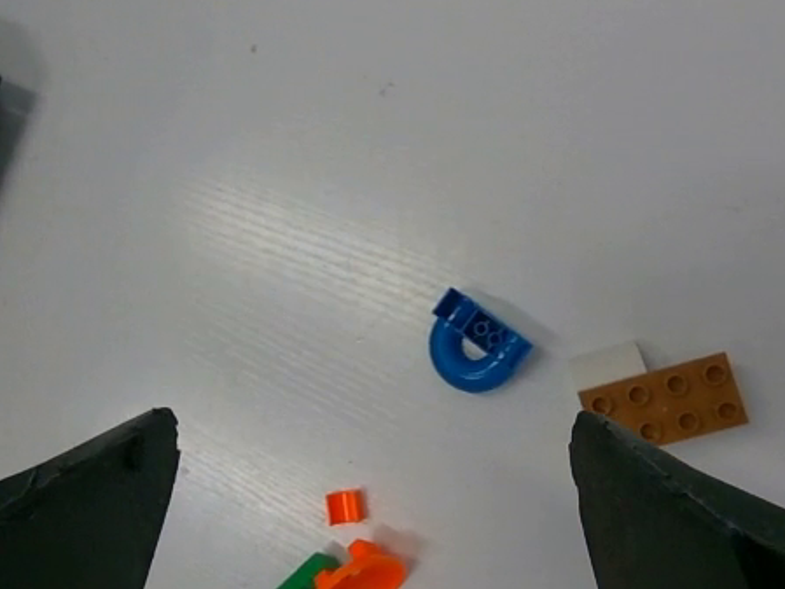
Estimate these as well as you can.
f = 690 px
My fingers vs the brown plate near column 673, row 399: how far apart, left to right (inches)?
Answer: Right by 4.8 inches
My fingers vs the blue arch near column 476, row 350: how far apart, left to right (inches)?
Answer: Right by 1.7 inches
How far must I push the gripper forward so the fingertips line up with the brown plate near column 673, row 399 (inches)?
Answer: 3.4 inches
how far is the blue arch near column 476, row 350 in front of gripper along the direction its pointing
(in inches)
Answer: 5.2 inches
